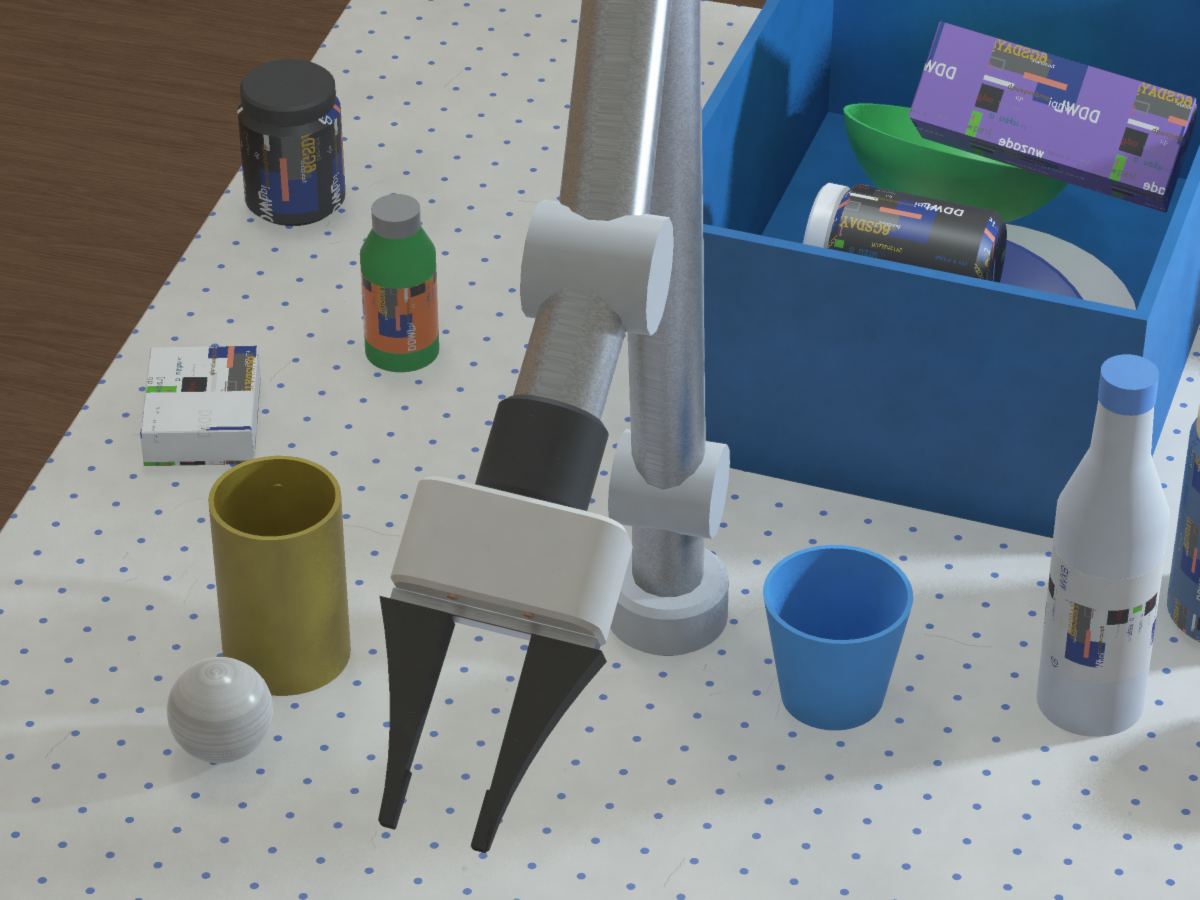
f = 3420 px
<question>Relative to the camera, is the ball at 219,710 nearer than the jar at 291,142?</question>
<answer>yep</answer>
<question>In this picture, how far from the camera is the box at 200,406? I need it in metres.</question>
<answer>around 2.08 meters</answer>
<question>Between pixel 412,82 and the bottle at 1106,564, what's closest to the camera?</question>
<answer>the bottle at 1106,564</answer>
<question>Pixel 795,162: how much farther than pixel 590,24? I need it in metres.</question>
<answer>around 0.78 meters</answer>
